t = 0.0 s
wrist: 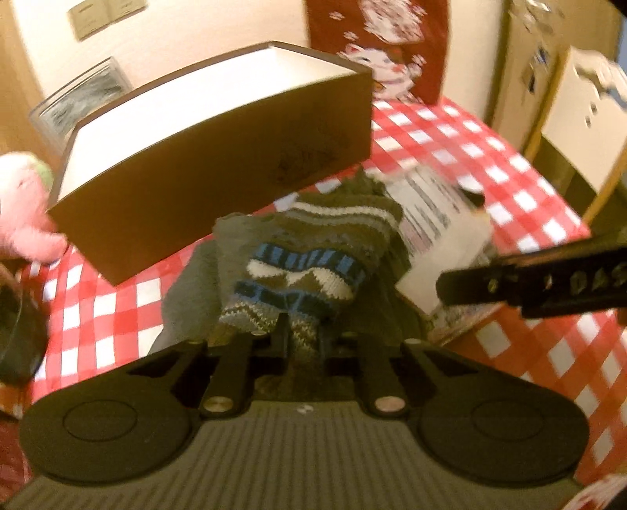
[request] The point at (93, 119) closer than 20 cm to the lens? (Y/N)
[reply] N
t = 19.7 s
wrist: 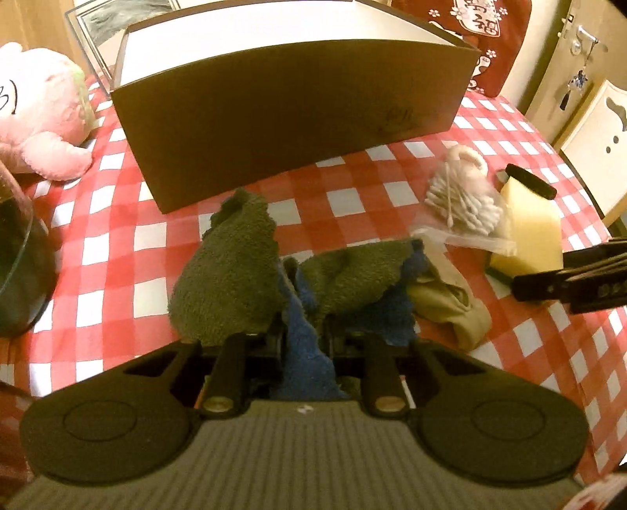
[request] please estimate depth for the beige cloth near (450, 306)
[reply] 17.5 cm
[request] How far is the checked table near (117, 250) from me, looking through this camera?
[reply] 20.3 cm
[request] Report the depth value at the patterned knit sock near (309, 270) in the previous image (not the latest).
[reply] 16.3 cm
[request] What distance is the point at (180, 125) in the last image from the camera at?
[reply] 16.7 cm
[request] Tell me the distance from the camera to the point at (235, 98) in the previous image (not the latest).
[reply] 42.8 cm
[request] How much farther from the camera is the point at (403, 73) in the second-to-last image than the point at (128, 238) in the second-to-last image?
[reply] 16.0 cm
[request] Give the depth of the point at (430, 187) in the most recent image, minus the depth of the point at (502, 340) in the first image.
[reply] 7.0 cm
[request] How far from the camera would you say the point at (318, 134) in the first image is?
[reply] 27.5 cm
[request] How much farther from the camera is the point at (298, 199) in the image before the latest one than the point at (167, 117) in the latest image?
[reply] 5.6 cm
